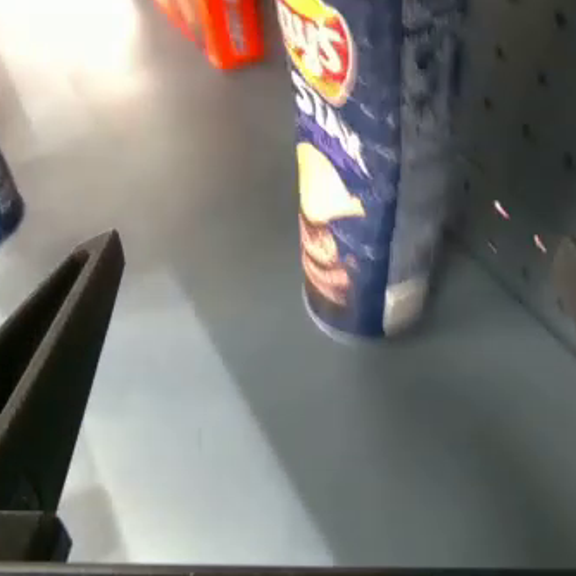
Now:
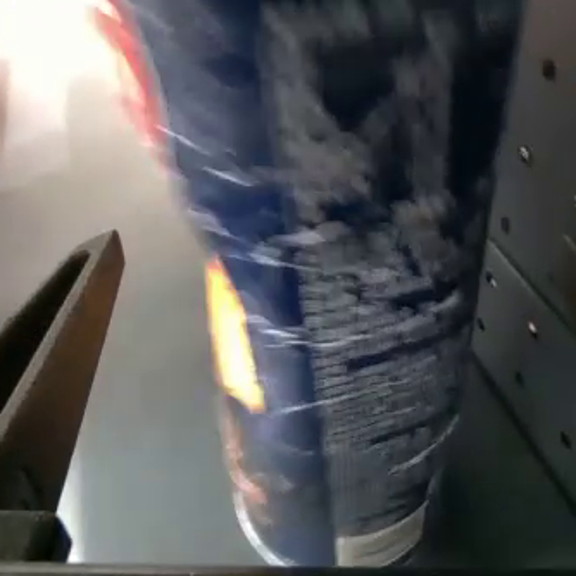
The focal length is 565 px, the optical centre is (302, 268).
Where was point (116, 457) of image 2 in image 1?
[209, 316]
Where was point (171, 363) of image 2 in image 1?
[226, 254]
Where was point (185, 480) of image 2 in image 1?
[261, 319]
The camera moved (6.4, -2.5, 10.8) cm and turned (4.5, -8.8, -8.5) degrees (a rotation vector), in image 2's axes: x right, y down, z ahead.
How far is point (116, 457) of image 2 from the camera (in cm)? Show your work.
Match in image 1: (209, 316)
Lens distortion: small
With the camera's turn undone = (209, 316) rotated by (-4.5, 8.8, 8.5) degrees = (287, 352)
Shift in x = 287 − 116 = 171 px
Pixels from centre = 287 − 302 = -15 px
Depth = (focal length × move right − pixels from centre × move ahead) ÷ shift = (565 × 6.4 − (-15) × 10.8) ÷ 171 = (3616 − (-162)) ÷ 171 = 3778 ÷ 171 = 22.1 cm
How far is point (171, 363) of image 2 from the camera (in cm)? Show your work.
Match in image 1: (226, 254)
Lens distortion: small
With the camera's turn undone = (226, 254) rotated by (-4.5, 8.8, 8.5) degrees = (313, 294)
Shift in x = 313 − 171 = 142 px
Pixels from centre = 313 − 302 = 11 px
Depth = (focal length × move right − pixels from centre × move ahead) ÷ shift = (565 × 6.4 − 11 × 10.8) ÷ 142 = (3616 − 118.8) ÷ 142 = 3497.2 ÷ 142 = 24.6 cm
